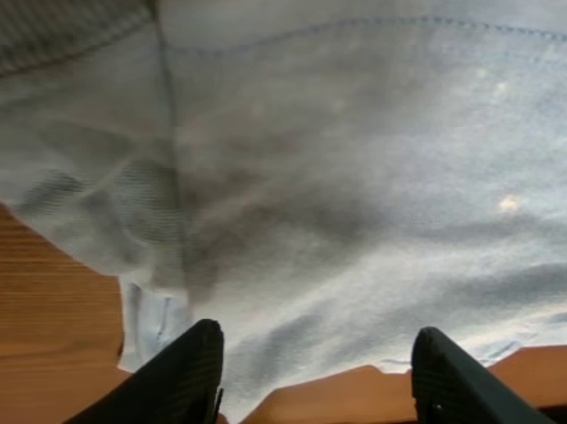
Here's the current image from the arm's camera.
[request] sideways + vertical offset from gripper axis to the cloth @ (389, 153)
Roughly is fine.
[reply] right by 2 cm, up by 3 cm
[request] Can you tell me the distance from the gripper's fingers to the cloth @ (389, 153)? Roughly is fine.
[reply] approx 5 cm
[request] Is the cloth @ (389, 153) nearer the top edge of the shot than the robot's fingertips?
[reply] yes
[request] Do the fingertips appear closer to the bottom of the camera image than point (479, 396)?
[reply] no
